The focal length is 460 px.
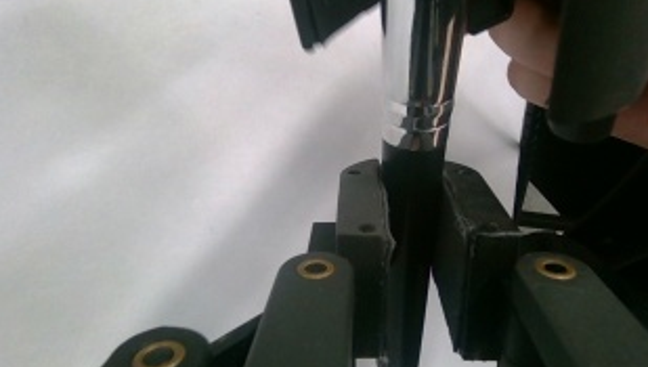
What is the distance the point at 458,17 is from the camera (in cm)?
7.6

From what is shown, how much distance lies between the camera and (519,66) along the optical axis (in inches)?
7.19

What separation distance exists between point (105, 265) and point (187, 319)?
0.028 m

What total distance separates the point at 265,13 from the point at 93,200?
13.4 centimetres

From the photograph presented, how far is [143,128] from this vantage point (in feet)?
0.533

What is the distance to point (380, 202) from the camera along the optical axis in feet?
0.290

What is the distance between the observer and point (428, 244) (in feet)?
0.312

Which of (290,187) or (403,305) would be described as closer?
(403,305)

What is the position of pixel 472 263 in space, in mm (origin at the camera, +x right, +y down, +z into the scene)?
(25, 13, 74)

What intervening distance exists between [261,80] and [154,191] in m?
0.077

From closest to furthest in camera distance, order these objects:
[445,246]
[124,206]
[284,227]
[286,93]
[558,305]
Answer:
1. [558,305]
2. [445,246]
3. [124,206]
4. [284,227]
5. [286,93]

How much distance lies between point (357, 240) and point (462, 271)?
0.019m

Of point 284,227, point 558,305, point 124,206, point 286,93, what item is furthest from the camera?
point 286,93

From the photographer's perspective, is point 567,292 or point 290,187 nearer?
point 567,292

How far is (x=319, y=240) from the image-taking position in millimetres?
86

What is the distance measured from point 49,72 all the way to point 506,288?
153 mm

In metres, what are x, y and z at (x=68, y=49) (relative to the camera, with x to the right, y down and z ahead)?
(-0.087, -0.046, 0.162)

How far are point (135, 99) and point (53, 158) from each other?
37 mm

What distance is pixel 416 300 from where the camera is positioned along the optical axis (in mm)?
100

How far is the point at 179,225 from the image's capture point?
5.99 inches

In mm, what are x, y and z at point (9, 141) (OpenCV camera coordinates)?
(-90, -12, 137)

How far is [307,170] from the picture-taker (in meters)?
0.195

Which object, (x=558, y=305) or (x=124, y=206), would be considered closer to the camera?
(x=558, y=305)
